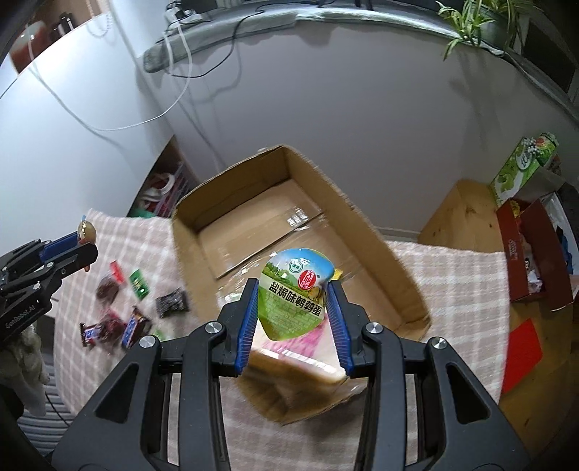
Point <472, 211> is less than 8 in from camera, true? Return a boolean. false
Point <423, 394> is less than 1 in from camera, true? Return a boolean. false
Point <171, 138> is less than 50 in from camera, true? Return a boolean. true
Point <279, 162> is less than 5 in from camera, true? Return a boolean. false
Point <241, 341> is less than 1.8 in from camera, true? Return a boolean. false
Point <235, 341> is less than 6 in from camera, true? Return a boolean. true
